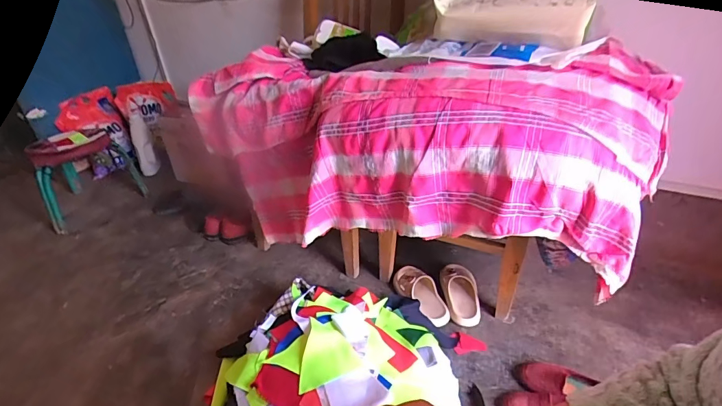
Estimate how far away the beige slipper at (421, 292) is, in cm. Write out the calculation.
Edges: (396, 272), (450, 320)
True size across the line of sight ≈ 20.7 cm
Apparent size = √((450 − 396)² + (320 − 272)²) = 72 px
Focal length ≈ 400 px
Distance = focal length × true size ÷ apparent size = 400 × 20.7 ÷ 72 = 115.0 cm
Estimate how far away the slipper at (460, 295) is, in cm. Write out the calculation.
Edges: (452, 264), (472, 327)
True size across the line of sight ≈ 19.1 cm
Apparent size = √((472 − 452)² + (327 − 264)²) = 66 px
Distance = focal length × true size ÷ apparent size = 400 × 19.1 ÷ 66 = 115.8 cm
